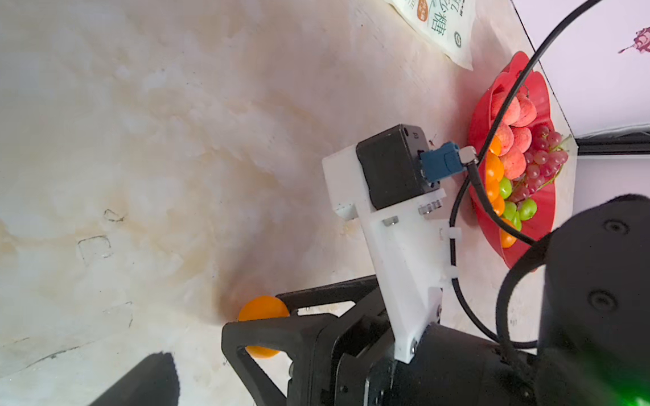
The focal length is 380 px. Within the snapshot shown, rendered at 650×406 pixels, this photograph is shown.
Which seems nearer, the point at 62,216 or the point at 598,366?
the point at 598,366

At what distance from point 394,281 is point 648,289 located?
0.302 feet

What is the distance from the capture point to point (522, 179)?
500 mm

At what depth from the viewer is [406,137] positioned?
163 mm

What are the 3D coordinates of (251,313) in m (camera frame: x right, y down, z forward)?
(-0.042, 0.059, 0.237)

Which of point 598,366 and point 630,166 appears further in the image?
point 630,166

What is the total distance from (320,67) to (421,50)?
0.14m

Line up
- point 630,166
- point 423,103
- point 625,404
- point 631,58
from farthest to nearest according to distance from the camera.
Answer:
1. point 630,166
2. point 631,58
3. point 423,103
4. point 625,404

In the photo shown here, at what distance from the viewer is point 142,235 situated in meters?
0.21

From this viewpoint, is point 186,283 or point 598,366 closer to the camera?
point 598,366

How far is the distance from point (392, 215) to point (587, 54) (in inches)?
27.71

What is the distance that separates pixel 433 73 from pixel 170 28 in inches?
10.71

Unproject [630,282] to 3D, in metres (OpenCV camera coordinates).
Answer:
(0.078, 0.019, 0.094)

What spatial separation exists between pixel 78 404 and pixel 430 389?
15.9 cm

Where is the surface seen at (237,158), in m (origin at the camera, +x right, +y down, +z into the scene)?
(-0.053, -0.027, 0.239)

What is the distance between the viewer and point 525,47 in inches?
22.57

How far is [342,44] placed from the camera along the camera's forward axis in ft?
0.96

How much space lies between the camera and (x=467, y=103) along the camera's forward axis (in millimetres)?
442

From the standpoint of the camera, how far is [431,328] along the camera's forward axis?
179mm

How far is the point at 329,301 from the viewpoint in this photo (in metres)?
0.24

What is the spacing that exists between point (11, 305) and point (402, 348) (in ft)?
0.53

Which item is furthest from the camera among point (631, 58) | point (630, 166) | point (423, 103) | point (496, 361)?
point (630, 166)

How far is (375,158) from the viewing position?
169 mm
